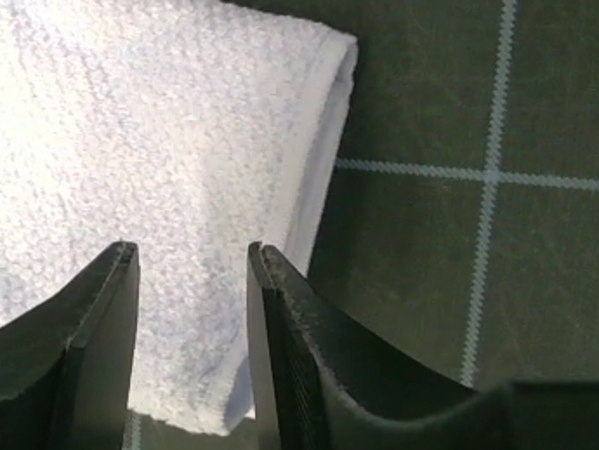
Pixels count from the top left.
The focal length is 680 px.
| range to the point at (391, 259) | 20.7 centimeters |
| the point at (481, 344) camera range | 20.6 centimeters |
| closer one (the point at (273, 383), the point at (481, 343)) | The point at (273, 383) |
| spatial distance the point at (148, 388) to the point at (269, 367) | 9.1 centimeters |
